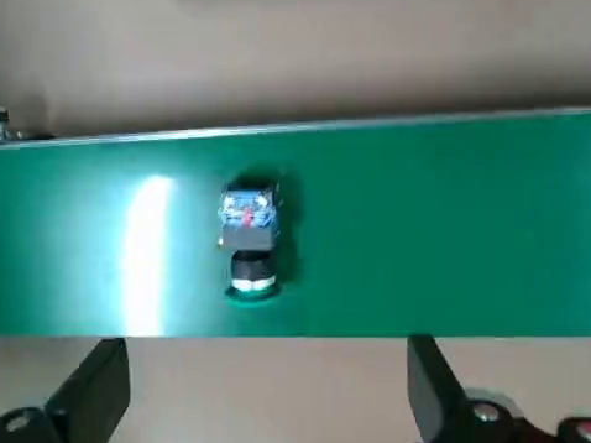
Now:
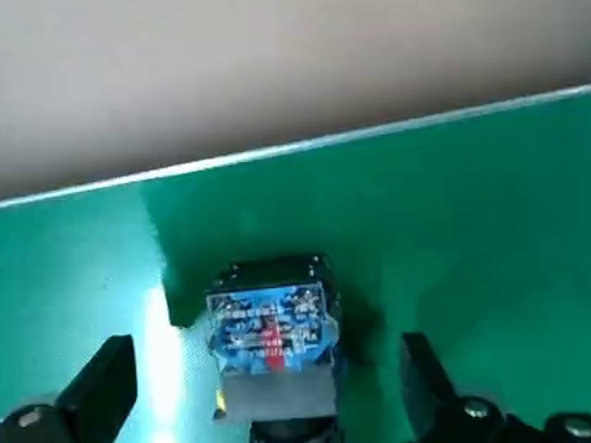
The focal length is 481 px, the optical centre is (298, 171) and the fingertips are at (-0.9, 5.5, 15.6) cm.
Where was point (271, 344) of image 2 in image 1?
[246, 217]
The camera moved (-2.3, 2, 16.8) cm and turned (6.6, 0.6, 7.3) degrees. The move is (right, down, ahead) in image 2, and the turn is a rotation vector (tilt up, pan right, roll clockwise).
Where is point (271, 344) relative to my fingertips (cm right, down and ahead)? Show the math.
Same point in image 1: (246, 217)
Lens distortion: small
With the camera's turn undone = (246, 217) rotated by (-6.6, -0.6, -7.3) degrees = (250, 280)
Disparity in y = 280 - 344 = -64 px
Pixels from centre = 280 - 171 = 109 px
Depth = (focal length × move down - pixels from centre × move ahead) / disparity = (481 × 2 - 109 × 16.8) / (-64) = (962 - 1831.2) / (-64) = -869.2 / (-64) = 13.6 cm
Right of the camera = (x - centre x) × depth / focal length = (271 - 298) × 13.6 / 481 = -0.8 cm
Down from the camera = (y - centre y) × depth / focal length = (344 - 171) × 13.6 / 481 = 4.9 cm
From the fingertips = (right, down, depth) - fingertips = (-0.8, 4.9, 13.6) - (-0.9, 5.5, 15.6) = (0.1, -0.6, -2.0) cm
Between the fingers? yes
